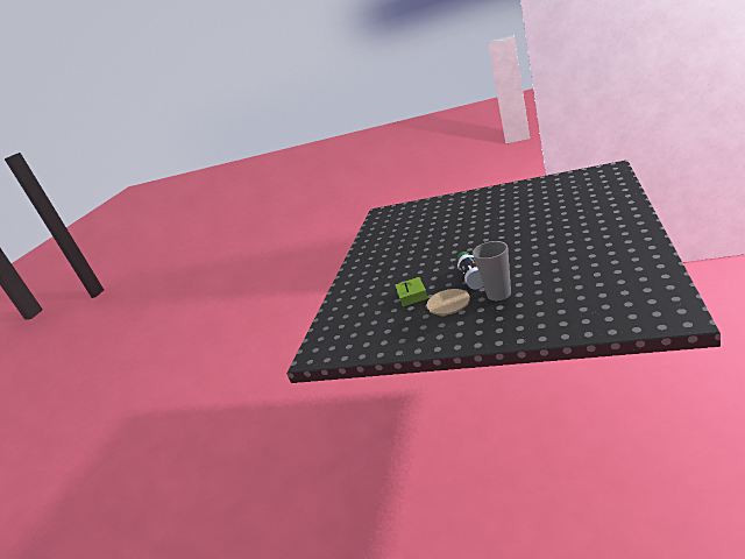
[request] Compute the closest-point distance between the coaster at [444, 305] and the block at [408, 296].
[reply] Roughly 0.8 centimetres
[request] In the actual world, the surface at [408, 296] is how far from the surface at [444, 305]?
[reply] Roughly 8.5 centimetres
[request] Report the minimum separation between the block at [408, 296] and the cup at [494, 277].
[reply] Roughly 12.7 centimetres
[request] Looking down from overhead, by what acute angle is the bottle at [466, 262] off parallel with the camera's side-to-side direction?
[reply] Roughly 84 degrees
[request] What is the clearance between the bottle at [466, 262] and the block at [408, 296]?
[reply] Roughly 8.6 centimetres
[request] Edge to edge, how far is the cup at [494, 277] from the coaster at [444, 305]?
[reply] Roughly 3.5 centimetres
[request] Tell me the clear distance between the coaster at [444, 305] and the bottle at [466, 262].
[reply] Roughly 1.2 centimetres
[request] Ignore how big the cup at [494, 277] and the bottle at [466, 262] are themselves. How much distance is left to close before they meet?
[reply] Roughly 1.6 centimetres
